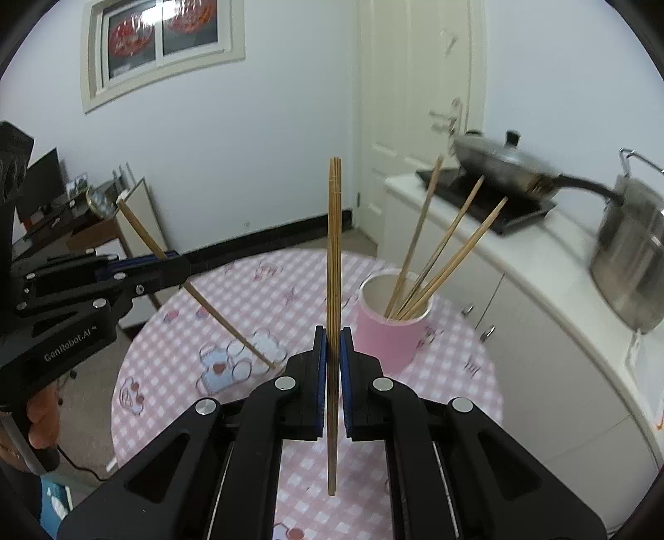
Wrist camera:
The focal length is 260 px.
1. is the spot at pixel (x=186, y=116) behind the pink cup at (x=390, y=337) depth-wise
yes
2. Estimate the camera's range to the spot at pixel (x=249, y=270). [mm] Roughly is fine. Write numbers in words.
four hundred seventy-two millimetres
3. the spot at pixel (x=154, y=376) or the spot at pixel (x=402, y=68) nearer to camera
the spot at pixel (x=154, y=376)
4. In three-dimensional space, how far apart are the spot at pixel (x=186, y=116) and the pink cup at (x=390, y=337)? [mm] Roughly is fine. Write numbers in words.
one thousand five hundred forty-eight millimetres
